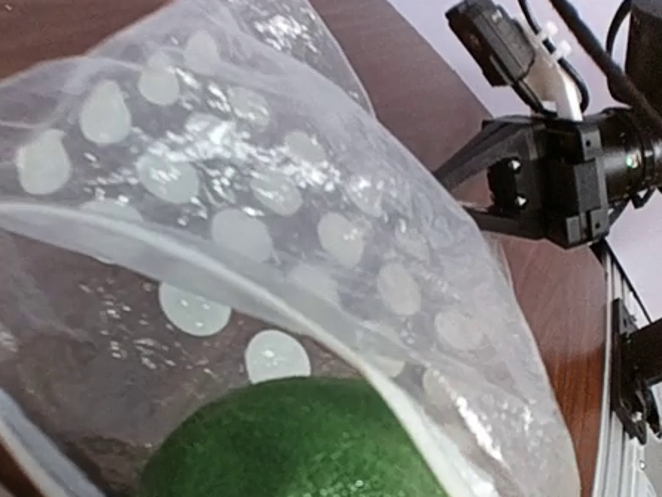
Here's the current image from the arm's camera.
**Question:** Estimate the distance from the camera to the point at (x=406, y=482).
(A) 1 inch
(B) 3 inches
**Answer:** B

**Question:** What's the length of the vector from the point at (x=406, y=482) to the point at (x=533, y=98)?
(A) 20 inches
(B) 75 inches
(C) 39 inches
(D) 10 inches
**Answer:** D

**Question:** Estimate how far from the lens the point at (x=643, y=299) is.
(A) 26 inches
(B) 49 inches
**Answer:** A

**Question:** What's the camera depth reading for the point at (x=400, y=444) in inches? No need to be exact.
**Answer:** 3 inches

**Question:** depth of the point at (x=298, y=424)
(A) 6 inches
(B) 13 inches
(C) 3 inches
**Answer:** C

